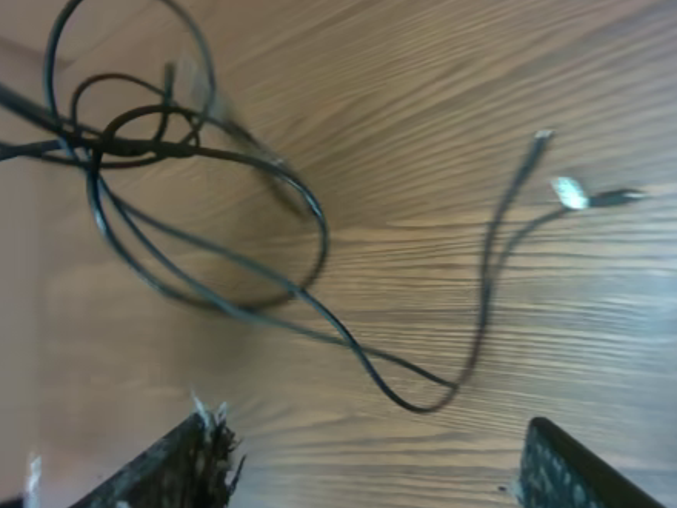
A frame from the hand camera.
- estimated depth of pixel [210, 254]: 59.8cm
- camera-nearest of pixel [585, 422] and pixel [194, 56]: Pixel [585, 422]
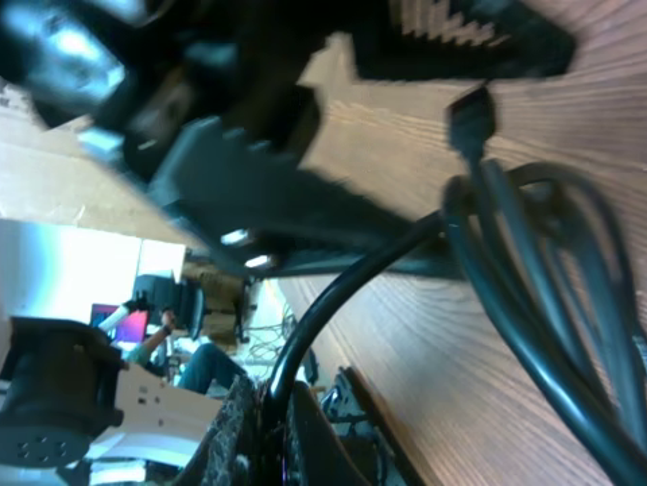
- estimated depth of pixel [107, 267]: 370.4cm
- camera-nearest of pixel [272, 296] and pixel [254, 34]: Pixel [254, 34]
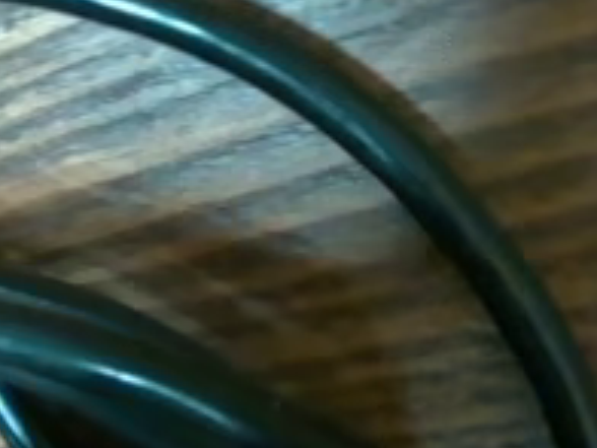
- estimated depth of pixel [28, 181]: 8.9cm
